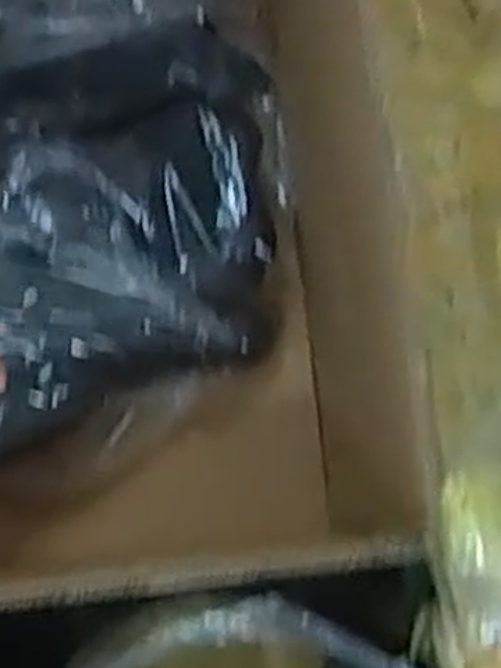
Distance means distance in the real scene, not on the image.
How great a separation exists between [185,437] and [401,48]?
341mm

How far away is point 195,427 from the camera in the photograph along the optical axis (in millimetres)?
822

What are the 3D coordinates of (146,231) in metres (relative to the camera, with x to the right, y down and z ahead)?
(-0.077, -0.076, 0.754)

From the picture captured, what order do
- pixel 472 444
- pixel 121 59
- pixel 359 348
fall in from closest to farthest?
pixel 472 444, pixel 359 348, pixel 121 59

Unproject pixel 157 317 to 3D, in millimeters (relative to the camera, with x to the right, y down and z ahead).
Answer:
(-69, -12, 760)

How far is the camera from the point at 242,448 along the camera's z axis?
82.2cm

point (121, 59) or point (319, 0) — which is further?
point (121, 59)

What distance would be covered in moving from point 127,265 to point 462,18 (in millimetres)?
293

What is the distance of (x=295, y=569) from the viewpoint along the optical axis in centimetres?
56.6

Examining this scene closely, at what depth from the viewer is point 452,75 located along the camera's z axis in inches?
27.35

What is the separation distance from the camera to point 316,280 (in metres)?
0.76

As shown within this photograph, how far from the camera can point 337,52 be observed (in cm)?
70.8

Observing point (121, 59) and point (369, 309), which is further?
point (121, 59)

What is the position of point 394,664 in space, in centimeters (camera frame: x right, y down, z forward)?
(9.6, 22.2, 72.3)

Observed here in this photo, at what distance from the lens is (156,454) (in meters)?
0.82

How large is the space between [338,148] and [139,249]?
163 mm

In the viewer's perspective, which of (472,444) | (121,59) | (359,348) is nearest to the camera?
(472,444)

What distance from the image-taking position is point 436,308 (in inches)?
25.92

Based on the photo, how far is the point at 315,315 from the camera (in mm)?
755

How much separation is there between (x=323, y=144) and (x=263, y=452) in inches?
9.78

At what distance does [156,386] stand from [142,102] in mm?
225

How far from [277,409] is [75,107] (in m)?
0.29
